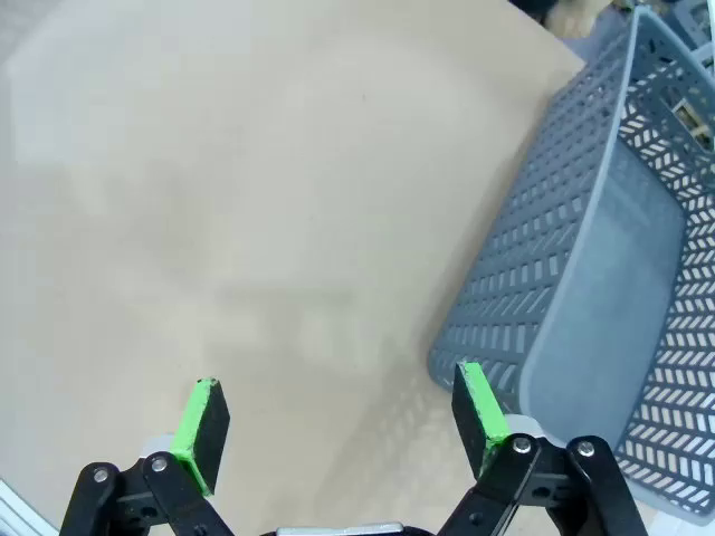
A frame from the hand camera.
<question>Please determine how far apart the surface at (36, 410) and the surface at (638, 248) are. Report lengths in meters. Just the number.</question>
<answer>0.495</answer>
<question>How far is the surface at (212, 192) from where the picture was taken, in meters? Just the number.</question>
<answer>0.244</answer>
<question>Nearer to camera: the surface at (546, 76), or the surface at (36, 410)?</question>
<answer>surface at (36, 410)</answer>
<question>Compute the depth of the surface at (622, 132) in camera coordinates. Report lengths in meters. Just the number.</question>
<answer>0.306</answer>
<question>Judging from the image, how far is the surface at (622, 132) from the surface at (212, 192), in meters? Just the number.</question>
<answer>0.355</answer>
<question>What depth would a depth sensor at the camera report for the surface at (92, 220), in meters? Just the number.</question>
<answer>0.227</answer>
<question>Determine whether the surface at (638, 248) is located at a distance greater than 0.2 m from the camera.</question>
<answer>yes</answer>
